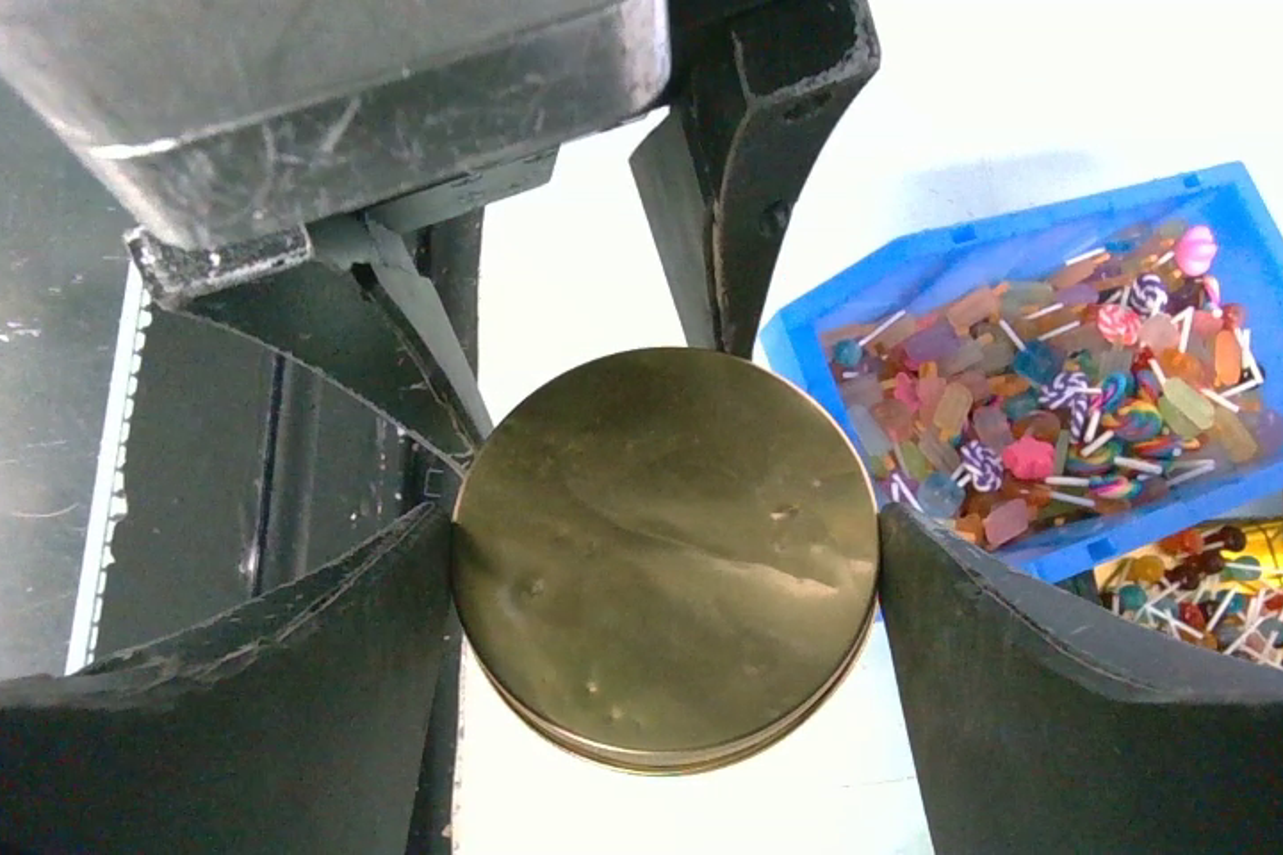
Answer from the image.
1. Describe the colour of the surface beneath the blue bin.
Bright white
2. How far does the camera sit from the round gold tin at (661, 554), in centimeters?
14.1 cm
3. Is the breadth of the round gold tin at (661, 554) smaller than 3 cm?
Nope
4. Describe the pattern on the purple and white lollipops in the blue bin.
Swirled stripes
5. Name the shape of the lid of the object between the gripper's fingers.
Round
